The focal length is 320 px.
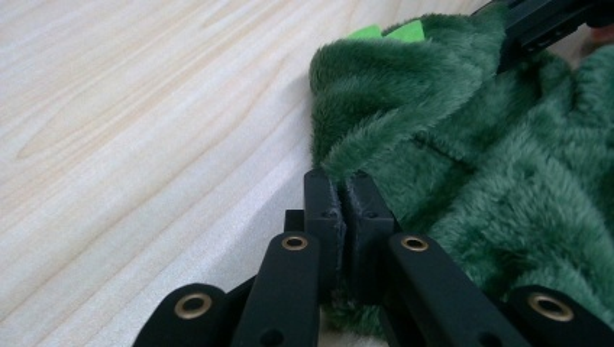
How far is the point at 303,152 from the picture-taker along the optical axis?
13.0cm

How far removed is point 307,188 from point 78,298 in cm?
8.2

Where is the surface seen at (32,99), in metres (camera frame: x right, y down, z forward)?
(-0.119, -0.033, 0.136)

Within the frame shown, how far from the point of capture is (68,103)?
13.6cm

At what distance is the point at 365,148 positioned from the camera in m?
0.092

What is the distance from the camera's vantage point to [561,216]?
0.084 meters

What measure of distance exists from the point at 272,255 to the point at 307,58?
11.7 cm

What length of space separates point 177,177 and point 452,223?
98mm

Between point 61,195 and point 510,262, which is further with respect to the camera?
point 61,195

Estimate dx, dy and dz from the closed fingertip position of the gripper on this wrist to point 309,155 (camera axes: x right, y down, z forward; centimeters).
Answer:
(-0.9, -1.5, 1.6)

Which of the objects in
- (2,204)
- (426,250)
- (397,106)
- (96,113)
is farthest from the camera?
(96,113)

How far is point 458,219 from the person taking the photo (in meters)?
0.089

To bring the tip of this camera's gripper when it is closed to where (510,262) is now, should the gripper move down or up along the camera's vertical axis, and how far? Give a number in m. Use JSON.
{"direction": "down", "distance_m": 0.017}

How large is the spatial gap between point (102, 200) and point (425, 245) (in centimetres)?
11.2

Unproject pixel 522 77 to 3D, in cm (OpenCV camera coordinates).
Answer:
(8.9, -4.0, 12.9)

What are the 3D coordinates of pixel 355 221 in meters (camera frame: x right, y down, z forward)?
(0.012, 0.012, 0.077)

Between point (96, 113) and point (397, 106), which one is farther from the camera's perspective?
point (96, 113)

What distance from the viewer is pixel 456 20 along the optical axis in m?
0.098

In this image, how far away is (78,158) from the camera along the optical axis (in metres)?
0.123

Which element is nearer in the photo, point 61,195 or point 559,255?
point 559,255

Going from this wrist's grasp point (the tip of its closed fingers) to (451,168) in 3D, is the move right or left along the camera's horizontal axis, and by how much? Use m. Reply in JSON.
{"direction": "right", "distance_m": 0.039}

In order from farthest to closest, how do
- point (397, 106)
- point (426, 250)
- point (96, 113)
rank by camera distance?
point (96, 113) > point (397, 106) > point (426, 250)

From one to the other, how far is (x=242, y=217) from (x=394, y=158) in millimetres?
58

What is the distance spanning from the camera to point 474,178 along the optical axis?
0.094 meters

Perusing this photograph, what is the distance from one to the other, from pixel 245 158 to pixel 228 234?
3.2 cm

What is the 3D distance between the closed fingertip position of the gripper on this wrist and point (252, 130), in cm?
4.6

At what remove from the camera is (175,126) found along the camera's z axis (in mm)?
133
